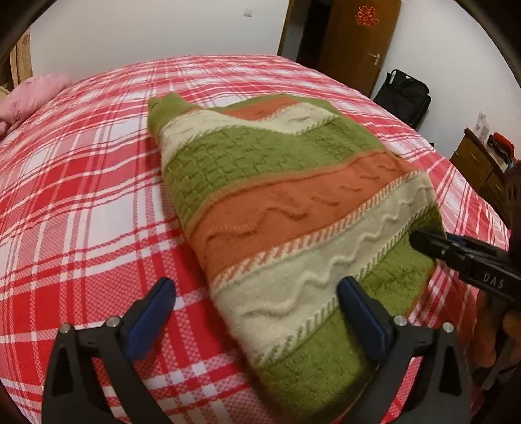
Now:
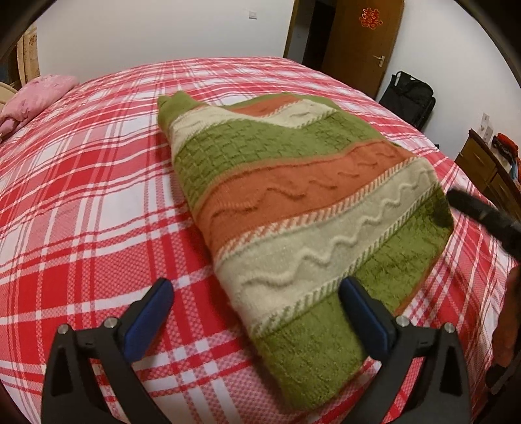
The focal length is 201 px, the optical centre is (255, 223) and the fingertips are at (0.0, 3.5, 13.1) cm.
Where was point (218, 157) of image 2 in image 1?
[212, 170]
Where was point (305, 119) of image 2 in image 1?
[305, 125]
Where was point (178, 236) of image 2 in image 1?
[170, 255]
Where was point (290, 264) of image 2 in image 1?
[292, 291]
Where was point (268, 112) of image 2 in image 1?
[264, 115]
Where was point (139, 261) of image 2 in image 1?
[130, 281]
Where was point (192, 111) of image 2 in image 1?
[184, 116]
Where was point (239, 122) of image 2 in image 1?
[235, 129]
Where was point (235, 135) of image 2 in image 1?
[231, 145]
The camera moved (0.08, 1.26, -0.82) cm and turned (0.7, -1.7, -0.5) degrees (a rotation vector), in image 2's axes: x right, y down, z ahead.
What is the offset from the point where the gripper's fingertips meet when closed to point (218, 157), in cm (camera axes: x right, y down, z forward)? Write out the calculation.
In image 1: (212, 170)
Lens distortion: too large to triangulate
Depth by eye ~ 11.3 cm
Right of the camera ~ -2.2 cm
Down from the camera ~ -3.9 cm
From the fingertips = (right, down, depth) - fingertips = (-2.2, -3.9, 11.3) - (0.0, 3.5, 13.1) = (-2.2, -7.4, -1.8) cm
If I closed now, would that point be between the fingertips? no
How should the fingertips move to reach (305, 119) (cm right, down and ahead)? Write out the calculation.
In image 1: (305, 125)
Lens distortion: too large to triangulate
Depth by eye ~ 16.4 cm
Right of the camera ~ 4.7 cm
Down from the camera ~ -9.6 cm
From the fingertips = (right, down, depth) - fingertips = (4.7, -9.6, 16.4) - (0.0, 3.5, 13.1) = (4.7, -13.1, 3.3) cm
If I closed now, would that point be between the fingertips? no
